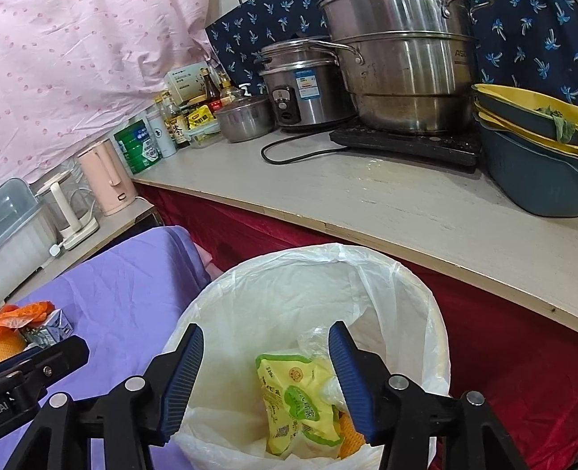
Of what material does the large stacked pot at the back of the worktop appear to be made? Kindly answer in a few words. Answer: Shiny, silver-coloured metal
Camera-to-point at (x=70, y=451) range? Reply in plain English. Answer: I'd estimate 37 mm.
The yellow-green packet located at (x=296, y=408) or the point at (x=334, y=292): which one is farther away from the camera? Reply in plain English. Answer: The point at (x=334, y=292).
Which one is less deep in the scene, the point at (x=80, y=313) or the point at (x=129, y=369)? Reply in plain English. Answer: That's the point at (x=129, y=369).
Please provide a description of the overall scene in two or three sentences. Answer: The image shows a domestic kitchen area in which a lined bin stands before a long worktop, with the black fingers of a gripper in the foreground. Pots, a cooker-like appliance, bottles and basins are arranged along the worktop, and patterned fabric hangs behind them. A purple cloth covers a surface on the left, and dark red fabric hangs beneath the worktop.
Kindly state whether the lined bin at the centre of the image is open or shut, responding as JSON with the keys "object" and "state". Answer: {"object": "lined bin", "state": "open"}
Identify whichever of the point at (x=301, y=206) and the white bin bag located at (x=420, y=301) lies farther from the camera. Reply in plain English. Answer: The farther one is the point at (x=301, y=206).
